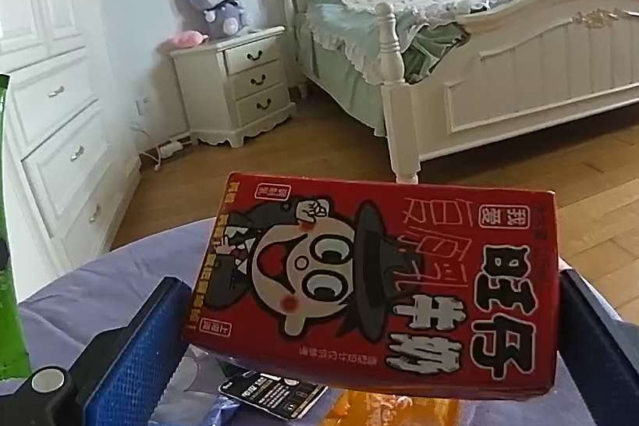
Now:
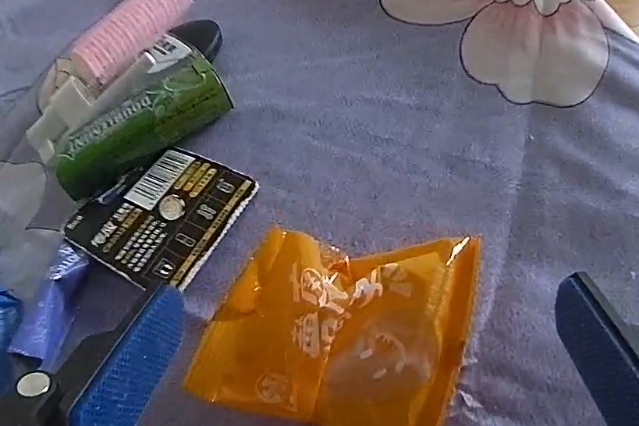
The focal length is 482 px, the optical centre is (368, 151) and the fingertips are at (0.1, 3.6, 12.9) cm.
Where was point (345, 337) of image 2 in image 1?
[393, 424]
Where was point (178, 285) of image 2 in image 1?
[298, 414]
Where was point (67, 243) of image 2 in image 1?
[223, 395]
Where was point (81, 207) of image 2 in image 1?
[230, 379]
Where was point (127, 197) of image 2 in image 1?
[262, 374]
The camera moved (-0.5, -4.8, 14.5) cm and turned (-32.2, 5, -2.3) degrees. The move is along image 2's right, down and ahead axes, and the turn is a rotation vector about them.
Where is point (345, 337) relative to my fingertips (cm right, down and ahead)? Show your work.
In image 1: (393, 424)
Lens distortion: too large to triangulate
Depth by eye ≈ 12.2 cm
Right of the camera ≈ -0.6 cm
Down from the camera ≈ 5.0 cm
Offset = (right, down, depth) − fingertips = (-0.6, 5.0, 12.2) − (0.1, 3.6, 12.9) = (-0.7, 1.4, -0.7) cm
Would the fingertips close on that exact spot? maybe
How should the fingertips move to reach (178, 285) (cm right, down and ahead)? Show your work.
In image 1: (298, 414)
Lens distortion: too large to triangulate
Depth by eye ≈ 14.6 cm
Right of the camera ≈ -6.3 cm
Down from the camera ≈ 4.4 cm
Offset = (right, down, depth) − fingertips = (-6.3, 4.4, 14.6) − (0.1, 3.6, 12.9) = (-6.4, 0.8, 1.7) cm
Would the fingertips close on that exact spot? no
